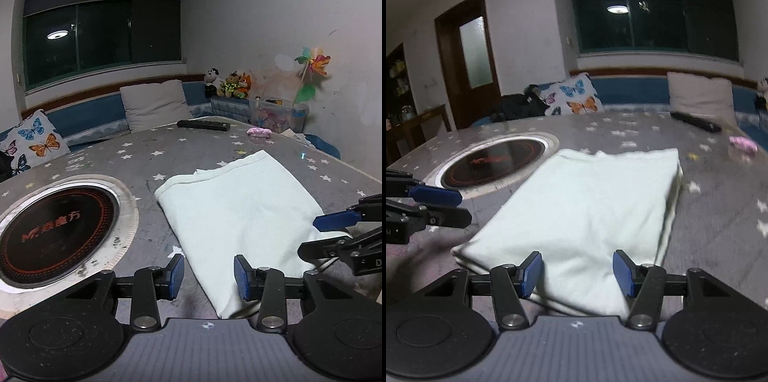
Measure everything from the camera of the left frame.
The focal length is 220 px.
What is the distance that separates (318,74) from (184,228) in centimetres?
161.3

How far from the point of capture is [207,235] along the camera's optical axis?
0.767ft

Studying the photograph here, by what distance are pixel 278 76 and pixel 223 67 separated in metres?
0.742

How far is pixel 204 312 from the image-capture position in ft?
0.556

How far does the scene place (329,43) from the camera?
1.059 metres

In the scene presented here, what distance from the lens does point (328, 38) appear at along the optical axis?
104.8cm

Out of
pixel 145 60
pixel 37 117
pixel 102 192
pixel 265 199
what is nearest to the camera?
pixel 265 199

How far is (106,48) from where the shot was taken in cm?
213.8

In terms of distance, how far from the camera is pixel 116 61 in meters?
2.284

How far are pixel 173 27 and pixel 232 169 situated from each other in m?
3.100

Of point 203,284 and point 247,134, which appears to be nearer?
point 203,284

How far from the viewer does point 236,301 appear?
16.4 centimetres

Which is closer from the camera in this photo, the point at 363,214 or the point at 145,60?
the point at 363,214

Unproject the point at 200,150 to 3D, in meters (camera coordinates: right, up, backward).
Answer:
(0.021, 0.091, -0.486)

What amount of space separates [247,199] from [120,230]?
170mm

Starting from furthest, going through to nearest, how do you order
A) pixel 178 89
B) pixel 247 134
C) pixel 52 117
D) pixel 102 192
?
pixel 178 89 → pixel 52 117 → pixel 247 134 → pixel 102 192

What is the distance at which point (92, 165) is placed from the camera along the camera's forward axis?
0.464 metres

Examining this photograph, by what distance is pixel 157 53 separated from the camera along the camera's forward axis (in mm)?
2503

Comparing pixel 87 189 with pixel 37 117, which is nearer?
pixel 87 189

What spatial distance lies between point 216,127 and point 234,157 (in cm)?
21.3

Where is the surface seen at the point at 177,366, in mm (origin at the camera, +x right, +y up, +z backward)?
(-4, -42, -40)

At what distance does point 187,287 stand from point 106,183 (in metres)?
0.272

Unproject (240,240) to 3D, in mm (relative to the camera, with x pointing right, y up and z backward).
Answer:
(52, -51, -220)
